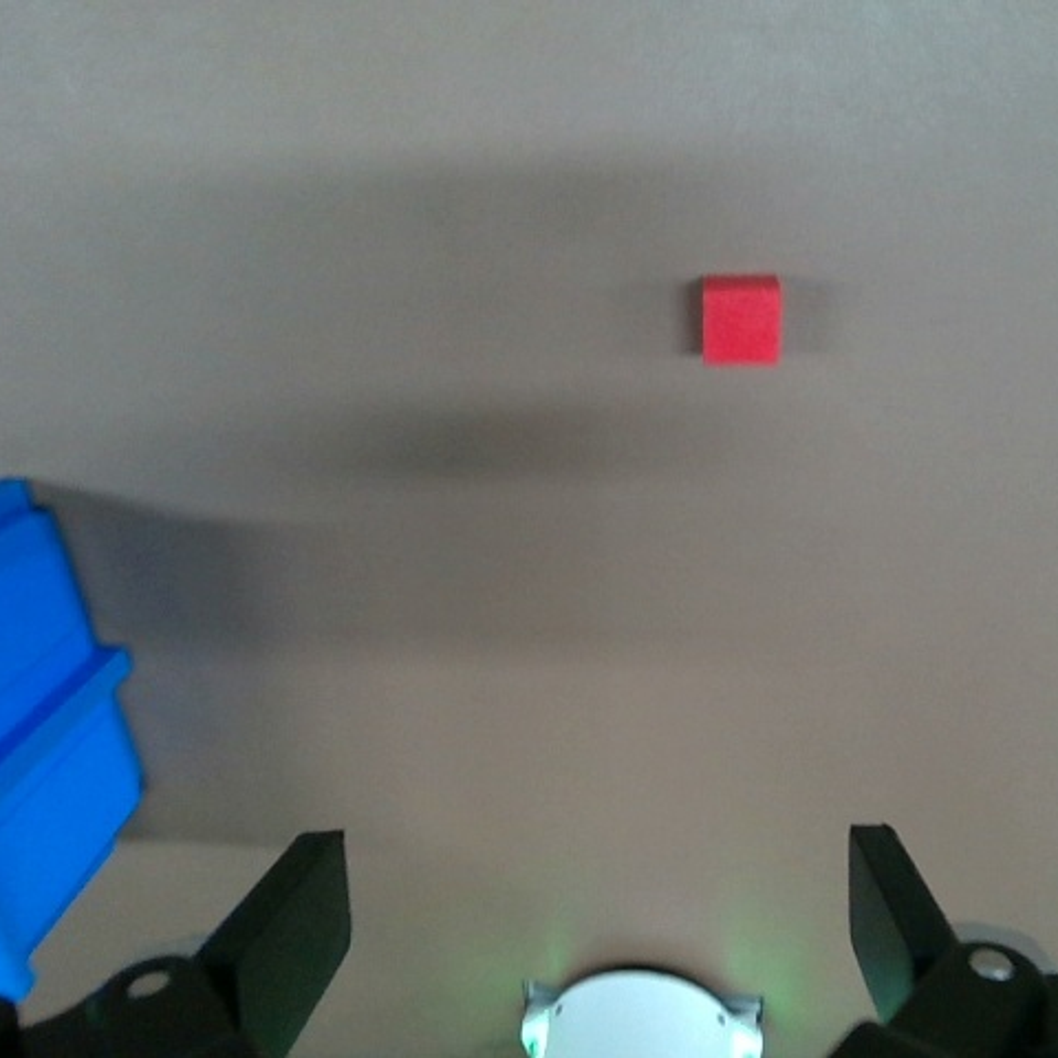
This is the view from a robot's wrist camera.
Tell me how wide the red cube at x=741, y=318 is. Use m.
About 0.035 m.
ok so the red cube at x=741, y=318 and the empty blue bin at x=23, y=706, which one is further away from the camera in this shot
I think the empty blue bin.
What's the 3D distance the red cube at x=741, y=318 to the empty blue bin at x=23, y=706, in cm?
45.1 cm
